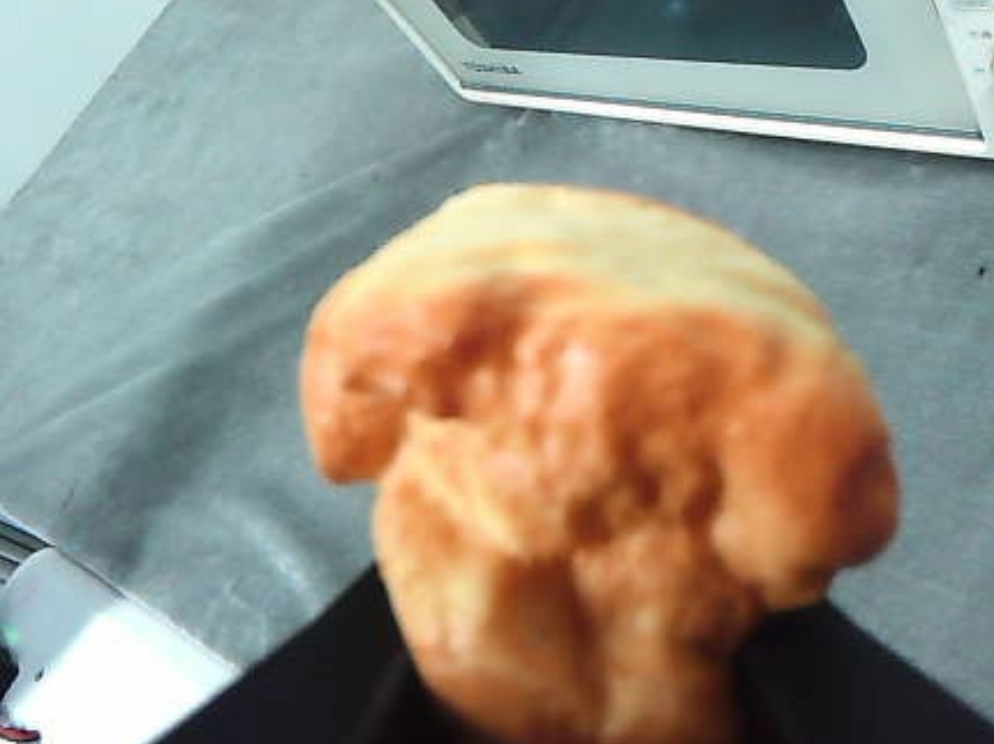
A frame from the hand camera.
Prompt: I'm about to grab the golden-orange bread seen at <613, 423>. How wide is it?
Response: ~4.3 centimeters

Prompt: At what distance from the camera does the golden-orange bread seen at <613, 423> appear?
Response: ~7.4 centimeters

